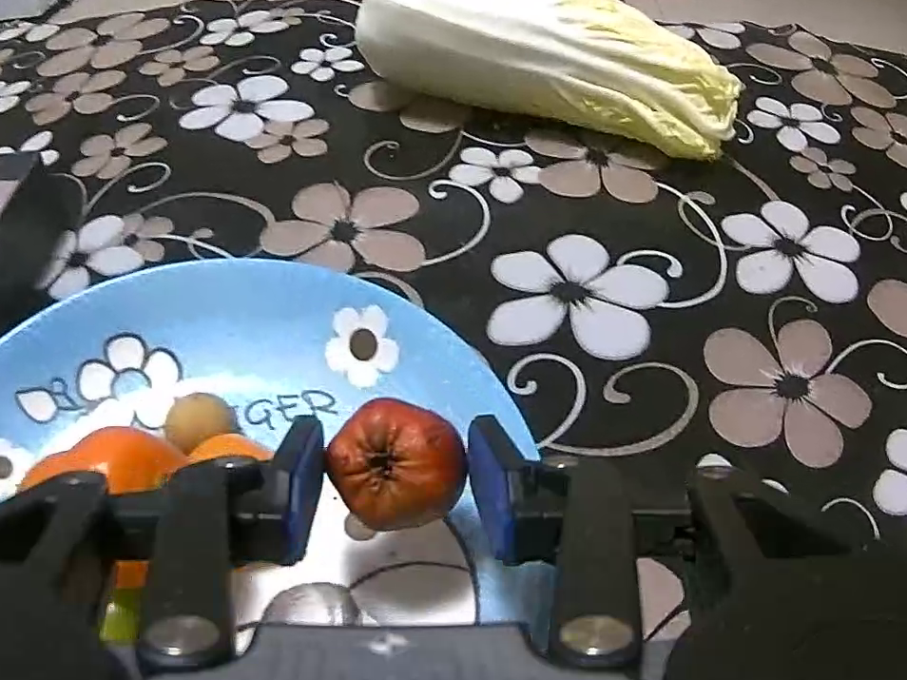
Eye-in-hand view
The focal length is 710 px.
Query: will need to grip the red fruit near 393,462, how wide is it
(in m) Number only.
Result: 0.027
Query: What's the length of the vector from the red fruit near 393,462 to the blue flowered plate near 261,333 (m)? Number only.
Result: 0.124
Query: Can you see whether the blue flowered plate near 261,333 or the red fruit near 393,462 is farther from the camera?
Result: blue flowered plate
